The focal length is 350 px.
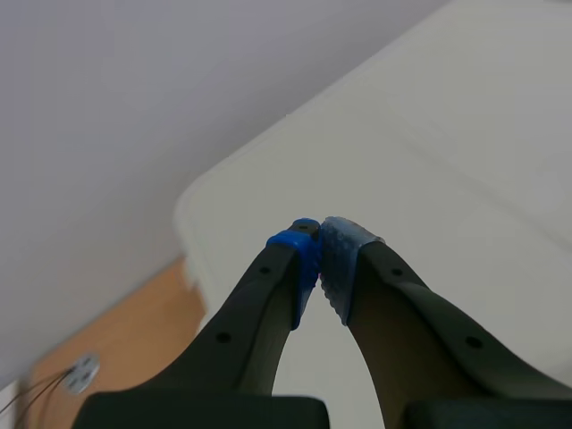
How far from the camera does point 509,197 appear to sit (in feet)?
0.972

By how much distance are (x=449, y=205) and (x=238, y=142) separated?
41.6 centimetres

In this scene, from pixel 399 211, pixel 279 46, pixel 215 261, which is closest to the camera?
pixel 399 211

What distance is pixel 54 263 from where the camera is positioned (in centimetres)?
60.2

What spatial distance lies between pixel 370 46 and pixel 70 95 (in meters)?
0.502

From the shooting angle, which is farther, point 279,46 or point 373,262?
point 279,46

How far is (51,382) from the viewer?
26.00 inches

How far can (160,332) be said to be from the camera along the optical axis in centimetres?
63.0

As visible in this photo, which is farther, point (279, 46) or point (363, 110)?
point (279, 46)

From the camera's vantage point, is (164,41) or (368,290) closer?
(368,290)

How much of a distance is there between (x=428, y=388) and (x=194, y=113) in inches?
22.68

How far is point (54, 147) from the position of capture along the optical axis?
502 mm

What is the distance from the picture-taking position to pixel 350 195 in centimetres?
36.6

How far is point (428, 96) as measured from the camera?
16.05 inches

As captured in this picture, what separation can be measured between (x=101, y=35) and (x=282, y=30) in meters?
0.263

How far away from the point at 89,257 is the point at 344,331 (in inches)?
20.91

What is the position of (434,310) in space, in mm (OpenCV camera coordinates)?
(26, 16, 63)

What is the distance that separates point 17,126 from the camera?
18.36 inches

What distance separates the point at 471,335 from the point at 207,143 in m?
0.597

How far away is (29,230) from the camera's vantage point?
0.552m

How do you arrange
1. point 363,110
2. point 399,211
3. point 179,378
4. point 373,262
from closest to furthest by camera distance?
point 179,378 → point 373,262 → point 399,211 → point 363,110

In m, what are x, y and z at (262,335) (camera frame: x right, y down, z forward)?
(-0.005, 0.021, 0.063)

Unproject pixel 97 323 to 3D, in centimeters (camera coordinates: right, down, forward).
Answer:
(-38.6, 20.6, 70.5)
